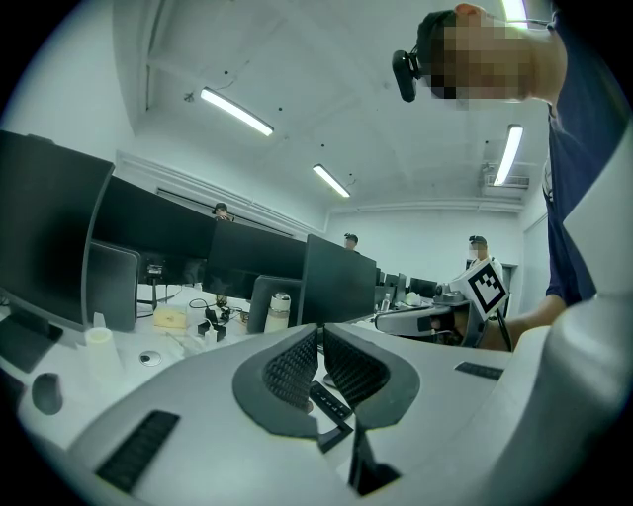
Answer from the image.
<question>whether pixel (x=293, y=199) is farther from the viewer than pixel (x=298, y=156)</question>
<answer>Yep</answer>
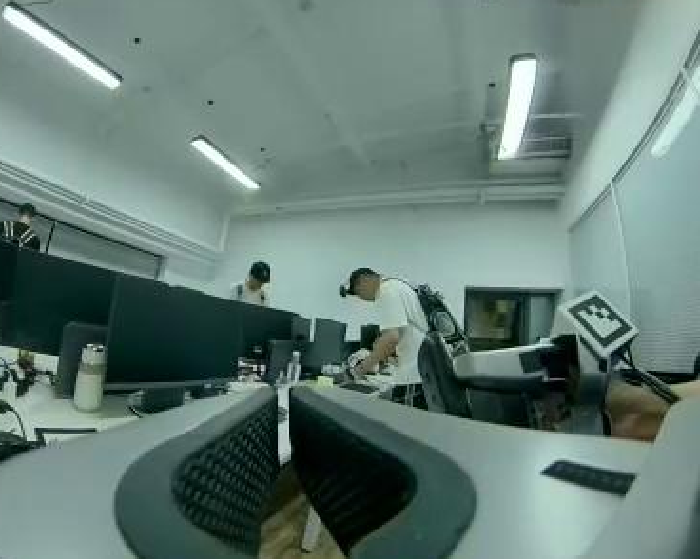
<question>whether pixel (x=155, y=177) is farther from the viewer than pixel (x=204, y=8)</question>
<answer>Yep</answer>
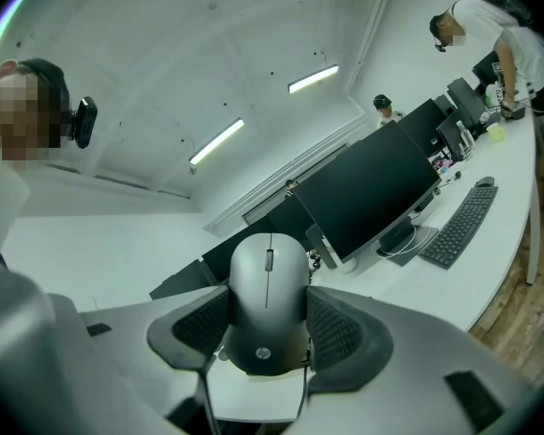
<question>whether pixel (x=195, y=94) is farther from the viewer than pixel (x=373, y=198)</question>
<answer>Yep</answer>
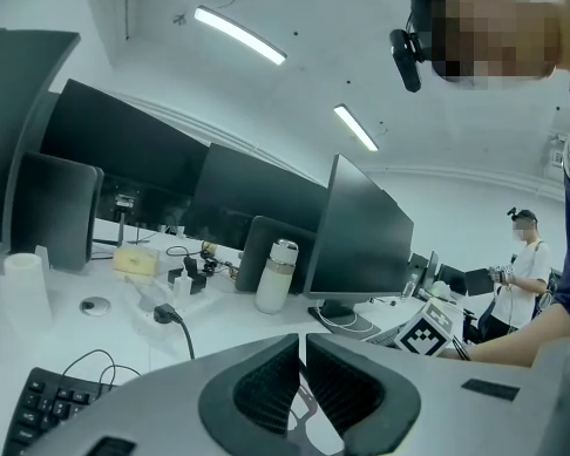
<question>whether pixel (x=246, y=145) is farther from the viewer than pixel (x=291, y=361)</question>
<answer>Yep</answer>
